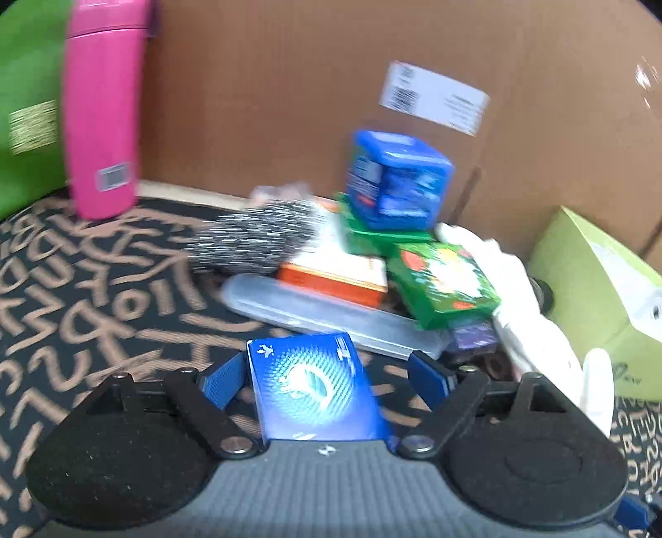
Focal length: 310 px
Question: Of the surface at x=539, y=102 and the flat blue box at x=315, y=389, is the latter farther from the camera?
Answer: No.

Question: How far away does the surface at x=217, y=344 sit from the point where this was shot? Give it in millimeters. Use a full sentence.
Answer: Seen from the camera, the surface at x=217, y=344 lies at a depth of 160 mm.

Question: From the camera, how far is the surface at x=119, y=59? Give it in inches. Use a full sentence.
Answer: The distance from the camera to the surface at x=119, y=59 is 5.2 in.

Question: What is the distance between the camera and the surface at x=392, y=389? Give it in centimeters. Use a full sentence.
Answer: Along the camera's viewing axis, the surface at x=392, y=389 is 16.7 cm out.

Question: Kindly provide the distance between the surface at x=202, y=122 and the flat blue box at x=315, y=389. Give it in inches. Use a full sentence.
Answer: In the real scene, the surface at x=202, y=122 and the flat blue box at x=315, y=389 are separated by 9.0 in, point to point.

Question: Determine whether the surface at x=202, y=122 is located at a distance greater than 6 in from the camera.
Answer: Yes.

